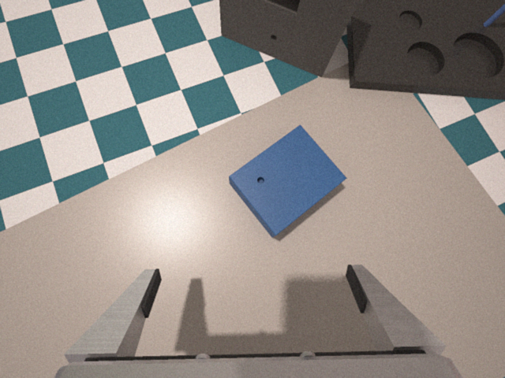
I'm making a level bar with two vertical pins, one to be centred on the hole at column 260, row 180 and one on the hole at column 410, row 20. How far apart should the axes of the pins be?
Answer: 20.3cm
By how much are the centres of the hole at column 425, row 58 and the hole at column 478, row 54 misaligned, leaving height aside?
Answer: 4.9cm
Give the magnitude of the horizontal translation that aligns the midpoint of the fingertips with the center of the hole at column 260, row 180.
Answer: 5.9cm
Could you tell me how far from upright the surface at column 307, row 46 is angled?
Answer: 0°
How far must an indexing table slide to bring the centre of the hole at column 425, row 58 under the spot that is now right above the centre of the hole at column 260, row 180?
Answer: 18.2cm
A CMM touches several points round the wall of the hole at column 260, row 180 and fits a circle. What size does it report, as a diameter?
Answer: 0.5cm
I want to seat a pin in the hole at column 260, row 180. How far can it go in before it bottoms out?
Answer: 0.5cm
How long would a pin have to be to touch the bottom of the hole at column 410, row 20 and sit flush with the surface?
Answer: 0.4cm
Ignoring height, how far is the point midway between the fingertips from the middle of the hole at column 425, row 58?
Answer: 22.9cm
